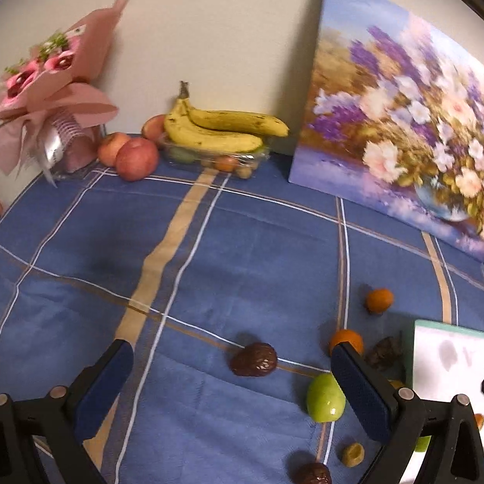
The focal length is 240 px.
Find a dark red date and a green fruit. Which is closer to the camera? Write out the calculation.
Dark red date: at (254, 360), depth ~ 20.3 cm
Green fruit: at (325, 398), depth ~ 17.9 cm
Depths: 17.9 < 20.3
Closer to the camera: green fruit
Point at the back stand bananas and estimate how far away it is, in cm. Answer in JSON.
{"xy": [222, 125], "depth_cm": 33.9}
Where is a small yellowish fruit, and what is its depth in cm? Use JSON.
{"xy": [353, 454], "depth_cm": 15.9}
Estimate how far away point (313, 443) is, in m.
0.181
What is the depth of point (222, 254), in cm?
29.0
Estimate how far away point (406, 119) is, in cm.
23.7
